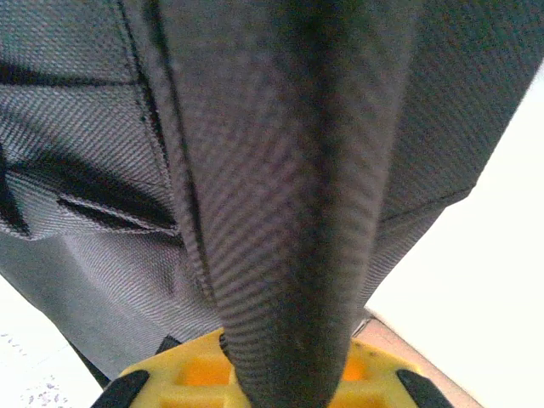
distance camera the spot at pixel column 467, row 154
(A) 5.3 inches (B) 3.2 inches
(B) 3.2 inches
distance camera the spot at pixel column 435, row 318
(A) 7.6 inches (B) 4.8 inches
(B) 4.8 inches
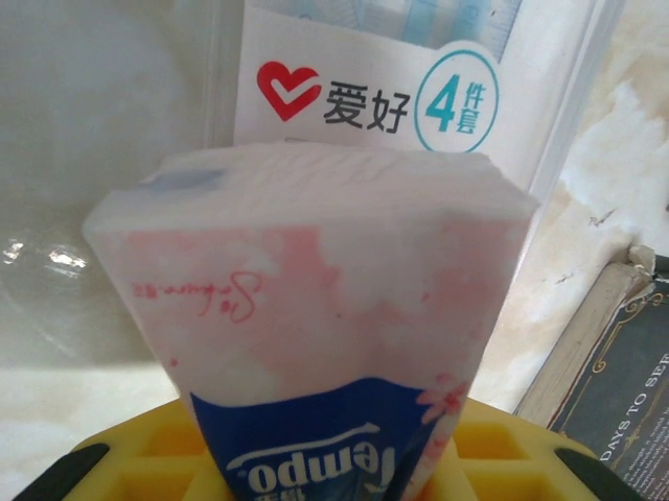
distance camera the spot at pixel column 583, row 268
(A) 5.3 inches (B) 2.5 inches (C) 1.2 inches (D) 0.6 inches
(A) 5.3 inches
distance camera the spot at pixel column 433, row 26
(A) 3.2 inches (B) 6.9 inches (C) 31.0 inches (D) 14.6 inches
(A) 3.2 inches
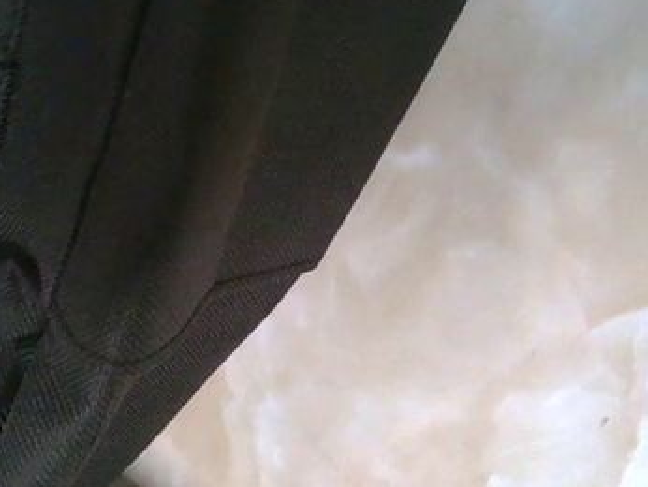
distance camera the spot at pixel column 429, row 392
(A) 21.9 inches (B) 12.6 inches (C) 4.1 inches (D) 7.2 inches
(D) 7.2 inches
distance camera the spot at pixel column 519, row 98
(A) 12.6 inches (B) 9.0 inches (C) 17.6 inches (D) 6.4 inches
(D) 6.4 inches
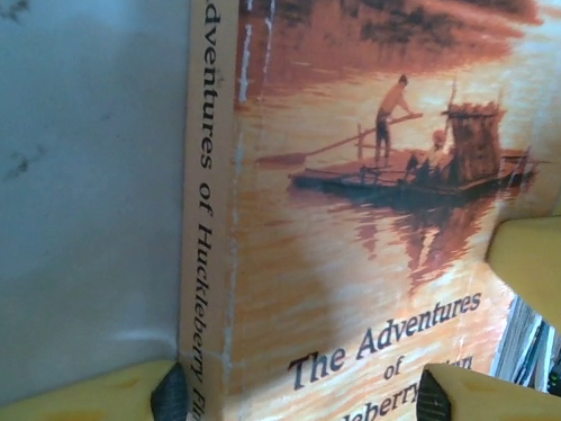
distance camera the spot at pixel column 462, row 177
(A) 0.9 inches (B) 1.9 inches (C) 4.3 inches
(C) 4.3 inches
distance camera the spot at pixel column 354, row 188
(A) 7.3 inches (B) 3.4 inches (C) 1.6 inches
(B) 3.4 inches
